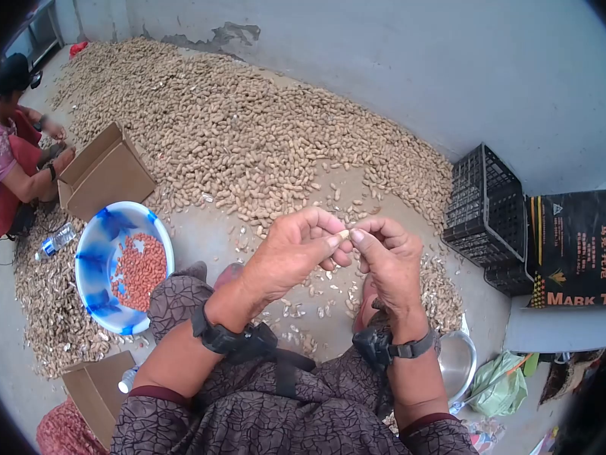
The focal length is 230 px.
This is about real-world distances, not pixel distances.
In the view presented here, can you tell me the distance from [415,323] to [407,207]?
70.1 centimetres

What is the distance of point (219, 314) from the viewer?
0.20m

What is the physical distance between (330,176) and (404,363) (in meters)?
0.68

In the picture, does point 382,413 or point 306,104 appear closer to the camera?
point 382,413

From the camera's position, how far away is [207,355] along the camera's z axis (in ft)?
0.66

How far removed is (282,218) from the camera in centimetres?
23.4

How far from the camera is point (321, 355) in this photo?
0.64 meters

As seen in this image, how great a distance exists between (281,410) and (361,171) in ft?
2.63

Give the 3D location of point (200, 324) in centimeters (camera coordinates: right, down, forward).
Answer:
(-9.8, 9.2, 19.3)

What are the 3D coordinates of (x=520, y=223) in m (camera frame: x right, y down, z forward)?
(0.919, -0.018, 0.660)

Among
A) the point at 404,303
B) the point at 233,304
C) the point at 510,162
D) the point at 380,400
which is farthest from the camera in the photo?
the point at 510,162

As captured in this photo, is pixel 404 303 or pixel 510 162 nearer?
pixel 404 303

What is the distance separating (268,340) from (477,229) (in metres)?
0.79

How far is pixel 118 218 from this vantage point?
533 millimetres

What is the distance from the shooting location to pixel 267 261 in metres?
0.21

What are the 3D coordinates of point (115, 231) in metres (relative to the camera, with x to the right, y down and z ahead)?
(-0.592, 0.012, 0.557)

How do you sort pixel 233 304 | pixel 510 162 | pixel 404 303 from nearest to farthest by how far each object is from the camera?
1. pixel 233 304
2. pixel 404 303
3. pixel 510 162

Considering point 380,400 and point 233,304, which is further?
point 380,400

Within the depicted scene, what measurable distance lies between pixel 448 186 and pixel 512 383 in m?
0.95

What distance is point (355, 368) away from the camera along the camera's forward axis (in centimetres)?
36.3

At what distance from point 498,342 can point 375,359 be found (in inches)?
39.96

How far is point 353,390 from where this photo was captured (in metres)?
0.33

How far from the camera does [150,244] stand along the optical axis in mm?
606
